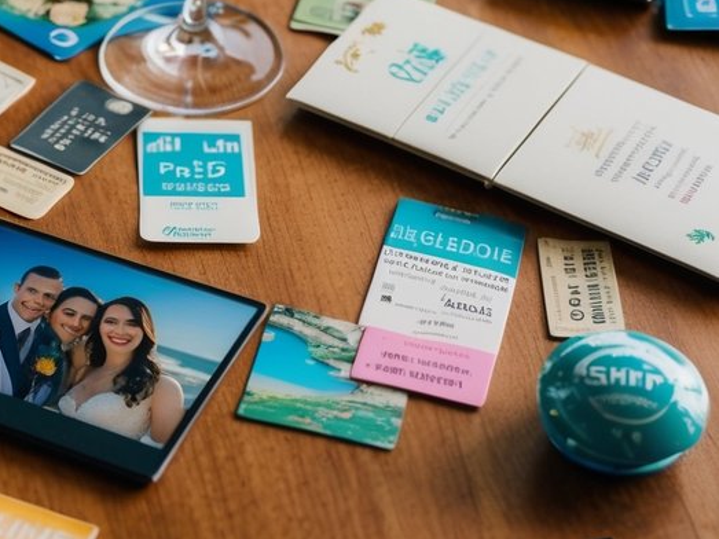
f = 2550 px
The scene depth at the beach photograph at pixel x=318, y=382 is seventy-three centimetres.
From the viewpoint of this photo, the business card at pixel x=439, y=301 is seventy-six centimetres away.
The estimated depth of the printed photograph at pixel x=46, y=340 from the camera is seventy-four centimetres.
The direct distance between the beach photograph at pixel x=318, y=382 and the printed photograph at pixel x=46, y=340 works out to eight centimetres.
The estimated depth of point x=239, y=17 from the camera is eighty-seven centimetres.
The photo places point x=527, y=228 at a depth of seventy-nine centimetres.
